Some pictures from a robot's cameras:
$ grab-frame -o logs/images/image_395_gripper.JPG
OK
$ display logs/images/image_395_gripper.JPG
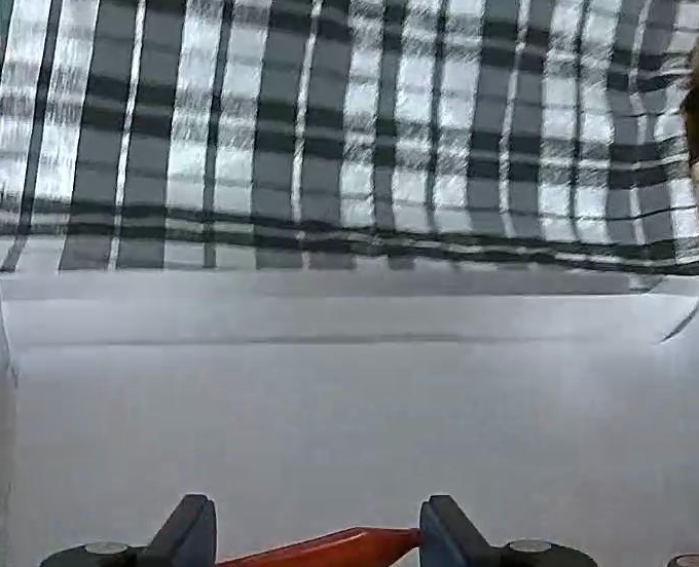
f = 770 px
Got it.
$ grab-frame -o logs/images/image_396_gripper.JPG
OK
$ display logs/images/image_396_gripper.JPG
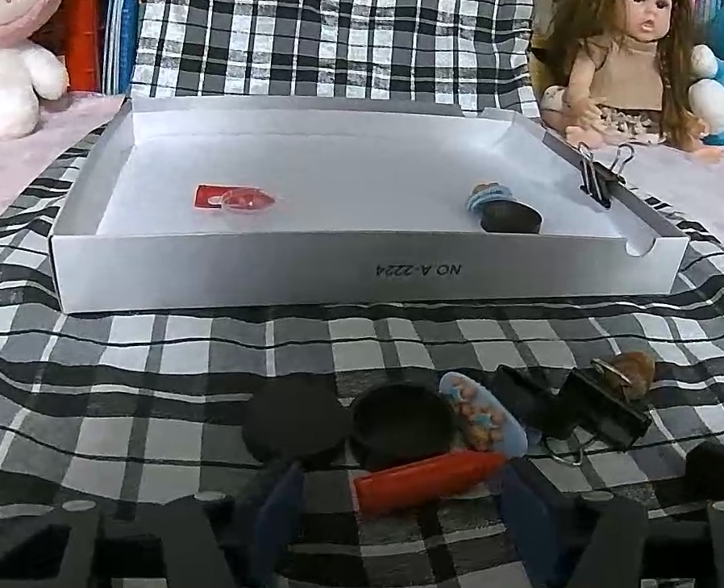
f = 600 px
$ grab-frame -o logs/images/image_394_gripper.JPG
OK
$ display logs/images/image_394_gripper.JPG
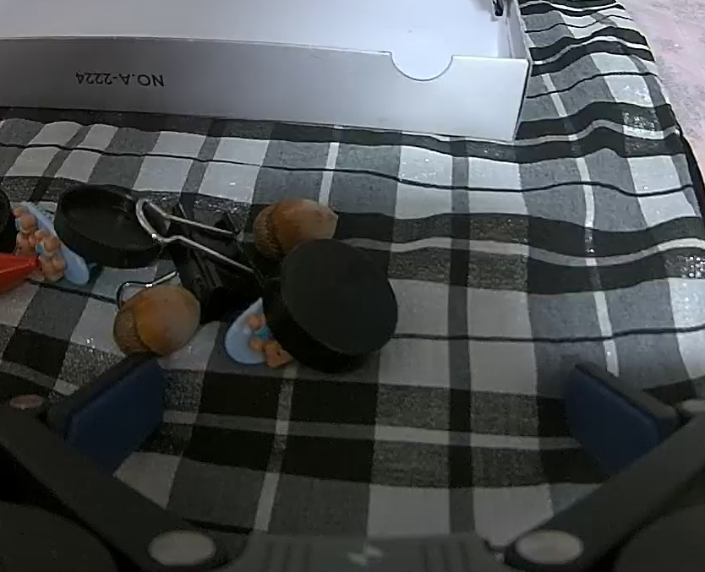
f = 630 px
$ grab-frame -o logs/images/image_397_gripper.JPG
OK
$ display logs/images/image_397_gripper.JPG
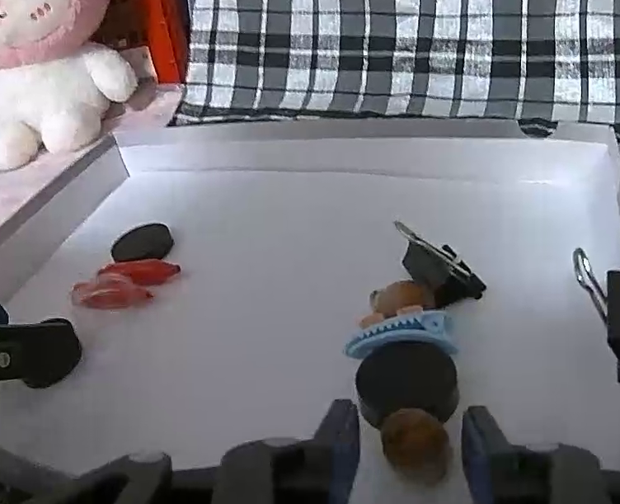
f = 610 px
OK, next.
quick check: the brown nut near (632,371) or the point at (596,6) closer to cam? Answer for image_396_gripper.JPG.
The brown nut near (632,371).
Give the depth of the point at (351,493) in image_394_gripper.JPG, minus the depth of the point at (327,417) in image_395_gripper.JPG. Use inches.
-4.5 inches.
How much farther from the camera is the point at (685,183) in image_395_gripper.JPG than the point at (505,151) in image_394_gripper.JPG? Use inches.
7.9 inches.
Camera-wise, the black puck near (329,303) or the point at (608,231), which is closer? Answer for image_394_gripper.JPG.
The black puck near (329,303).
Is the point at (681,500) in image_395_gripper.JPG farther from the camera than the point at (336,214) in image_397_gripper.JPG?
No.
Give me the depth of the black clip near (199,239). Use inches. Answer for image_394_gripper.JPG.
Roughly 6.7 inches.
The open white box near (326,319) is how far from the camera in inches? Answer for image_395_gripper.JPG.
Roughly 10.9 inches.
